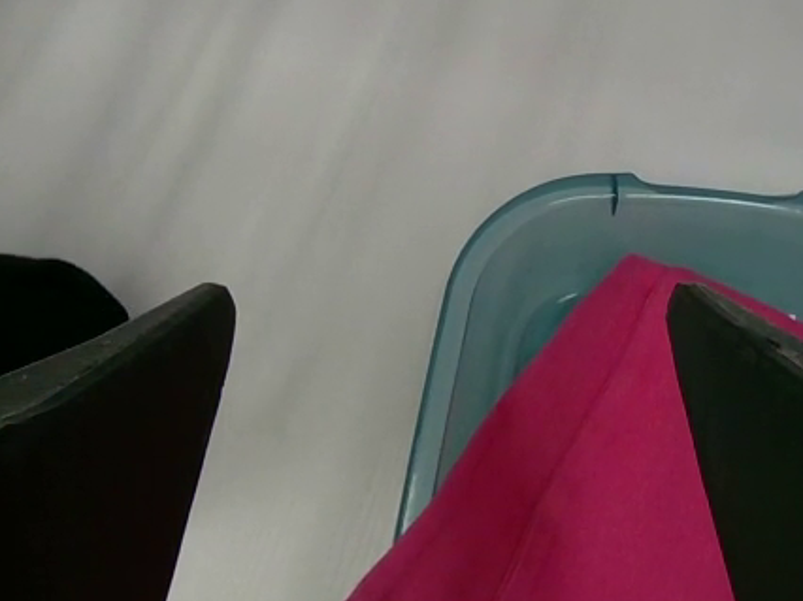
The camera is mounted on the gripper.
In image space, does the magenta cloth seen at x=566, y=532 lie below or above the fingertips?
Below.

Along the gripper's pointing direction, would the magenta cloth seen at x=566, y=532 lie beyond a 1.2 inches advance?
Nope.

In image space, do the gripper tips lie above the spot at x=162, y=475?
Yep.

